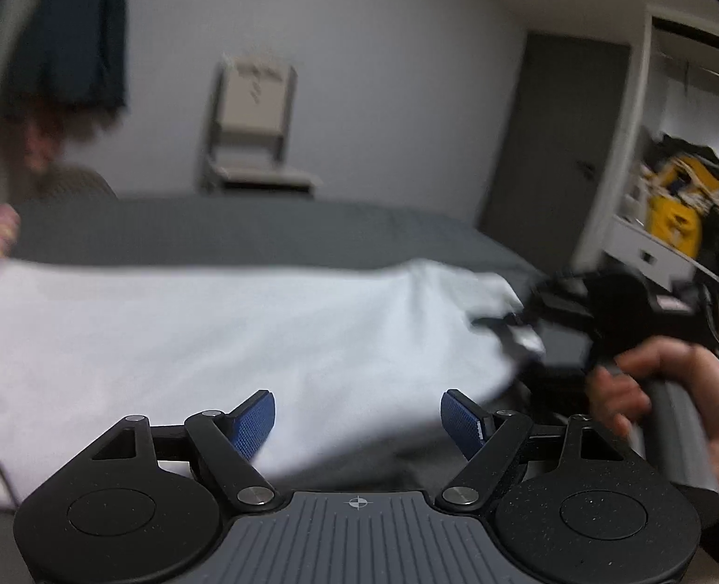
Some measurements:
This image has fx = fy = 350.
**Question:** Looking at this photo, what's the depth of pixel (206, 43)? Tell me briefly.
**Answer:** Depth: 1.18 metres.

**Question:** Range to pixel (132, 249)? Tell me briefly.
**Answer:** It's roughly 0.30 metres from the lens.

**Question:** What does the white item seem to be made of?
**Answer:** It seems to be made of soft fabric.

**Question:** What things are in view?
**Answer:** white cloth, grey bed, chair, door, shelves, hand, grippers

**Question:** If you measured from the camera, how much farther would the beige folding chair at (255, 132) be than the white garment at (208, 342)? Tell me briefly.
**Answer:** Estimated 1.25 metres.

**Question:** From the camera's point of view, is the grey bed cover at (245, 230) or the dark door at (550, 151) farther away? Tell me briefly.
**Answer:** The dark door, it's more distant.

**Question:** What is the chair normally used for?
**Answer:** sitting on

